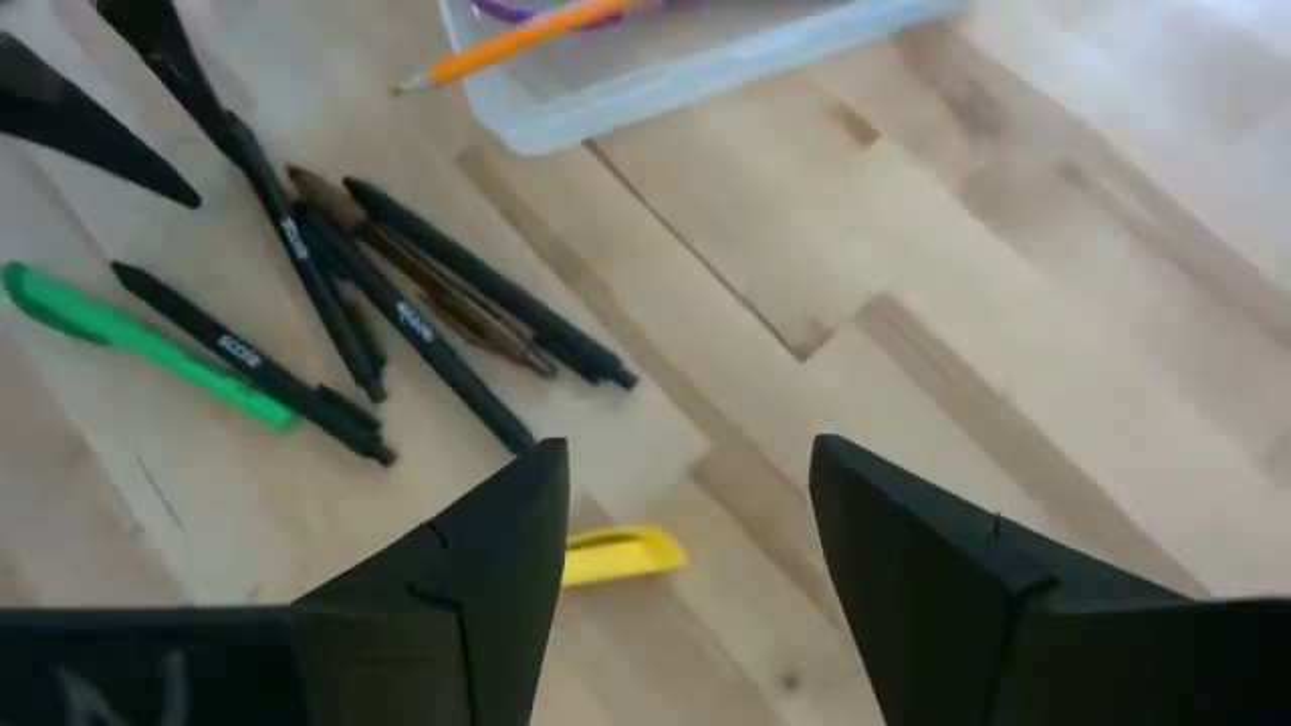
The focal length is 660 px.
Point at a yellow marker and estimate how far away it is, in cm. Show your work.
Position in the image: (618, 553)
Edges: (617, 527), (625, 577)
Size in pixels = √((625 − 617)² + (577 − 527)²) = 51 px
True size ≈ 1.7 cm
Distance = focal length × true size / size in pixels = 660 × 1.7 / 51 = 22.0 cm
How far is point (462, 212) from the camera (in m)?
0.262
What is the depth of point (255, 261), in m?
0.263
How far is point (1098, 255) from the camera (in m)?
0.241
